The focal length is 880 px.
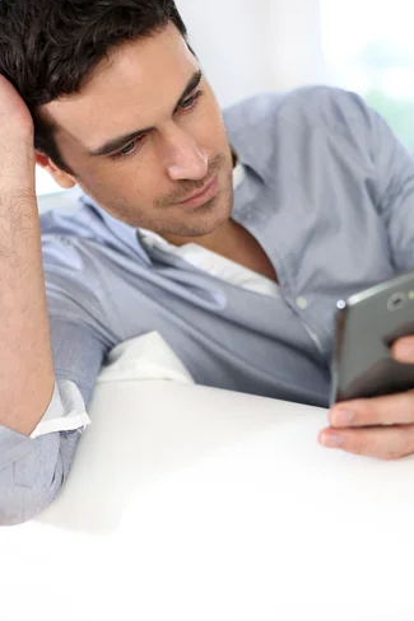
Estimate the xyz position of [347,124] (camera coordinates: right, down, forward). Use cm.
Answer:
(21, -28, 130)

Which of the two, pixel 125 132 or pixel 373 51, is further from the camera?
pixel 373 51

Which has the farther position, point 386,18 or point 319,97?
point 386,18

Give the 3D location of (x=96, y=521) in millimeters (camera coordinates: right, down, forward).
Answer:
(-111, 212, 887)

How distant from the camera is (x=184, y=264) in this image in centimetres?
123

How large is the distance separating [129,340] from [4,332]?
0.89ft

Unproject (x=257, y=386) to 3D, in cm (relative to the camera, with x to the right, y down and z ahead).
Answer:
(7, 11, 126)

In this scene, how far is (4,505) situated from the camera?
881mm

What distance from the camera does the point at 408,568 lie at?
77 centimetres

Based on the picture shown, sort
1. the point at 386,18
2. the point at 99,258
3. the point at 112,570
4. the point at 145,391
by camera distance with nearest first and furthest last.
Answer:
1. the point at 112,570
2. the point at 145,391
3. the point at 99,258
4. the point at 386,18

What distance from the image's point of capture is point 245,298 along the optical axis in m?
1.22

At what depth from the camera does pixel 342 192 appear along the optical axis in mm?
1276

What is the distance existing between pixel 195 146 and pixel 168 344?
28 cm

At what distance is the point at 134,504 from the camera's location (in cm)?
89

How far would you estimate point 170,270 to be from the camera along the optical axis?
4.01ft

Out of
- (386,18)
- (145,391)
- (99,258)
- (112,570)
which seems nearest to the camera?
(112,570)

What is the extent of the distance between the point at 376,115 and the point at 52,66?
1.71ft

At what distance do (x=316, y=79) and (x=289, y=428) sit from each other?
96 cm

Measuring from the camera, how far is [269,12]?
1689 mm

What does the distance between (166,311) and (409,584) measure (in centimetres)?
56

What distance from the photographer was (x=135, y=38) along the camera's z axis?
1.04 m

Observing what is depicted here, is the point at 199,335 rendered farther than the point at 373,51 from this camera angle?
No

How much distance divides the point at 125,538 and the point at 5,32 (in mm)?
622
